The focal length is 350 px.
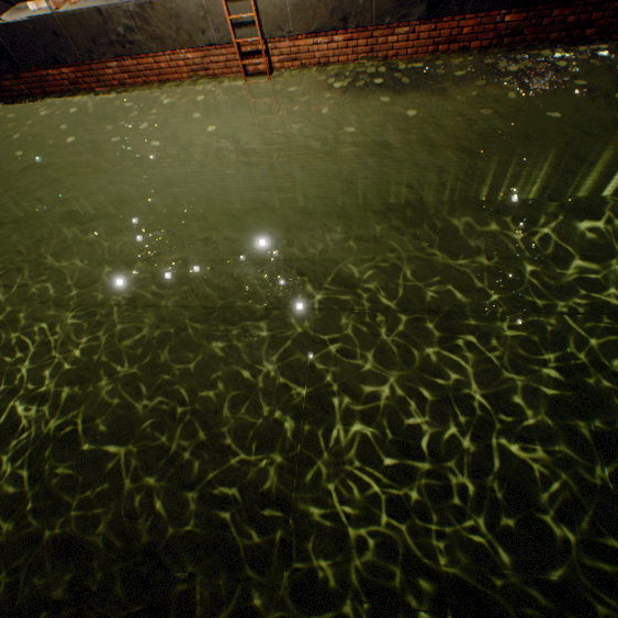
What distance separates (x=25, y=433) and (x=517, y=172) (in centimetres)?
1175

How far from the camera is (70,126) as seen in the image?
7289 millimetres

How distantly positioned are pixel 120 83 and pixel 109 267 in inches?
182

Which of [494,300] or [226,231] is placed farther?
[226,231]

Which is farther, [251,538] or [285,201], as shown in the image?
[285,201]

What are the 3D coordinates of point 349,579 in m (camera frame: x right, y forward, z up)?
(0.62, 5.47, -4.11)

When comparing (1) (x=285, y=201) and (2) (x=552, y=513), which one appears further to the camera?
(1) (x=285, y=201)

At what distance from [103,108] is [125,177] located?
1.71 meters

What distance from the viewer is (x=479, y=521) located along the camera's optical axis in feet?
18.8

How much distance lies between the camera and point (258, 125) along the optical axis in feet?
21.8

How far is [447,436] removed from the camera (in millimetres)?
6462

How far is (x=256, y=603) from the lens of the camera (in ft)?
17.7

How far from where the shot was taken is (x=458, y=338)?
23.8ft

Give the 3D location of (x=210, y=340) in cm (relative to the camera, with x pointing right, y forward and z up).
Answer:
(-229, 814, -73)

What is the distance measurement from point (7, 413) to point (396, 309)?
905cm

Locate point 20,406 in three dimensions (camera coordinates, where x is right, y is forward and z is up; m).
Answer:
(-6.56, 8.03, -2.21)

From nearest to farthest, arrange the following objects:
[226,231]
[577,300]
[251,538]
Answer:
[251,538]
[577,300]
[226,231]

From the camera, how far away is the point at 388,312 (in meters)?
7.75

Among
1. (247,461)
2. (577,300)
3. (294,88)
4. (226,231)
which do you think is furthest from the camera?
(226,231)

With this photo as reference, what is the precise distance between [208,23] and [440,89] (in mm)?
3939

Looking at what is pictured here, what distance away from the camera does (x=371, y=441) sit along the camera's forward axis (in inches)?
260

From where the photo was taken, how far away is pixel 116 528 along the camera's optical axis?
6302 millimetres

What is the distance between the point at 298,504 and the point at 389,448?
6.15 ft
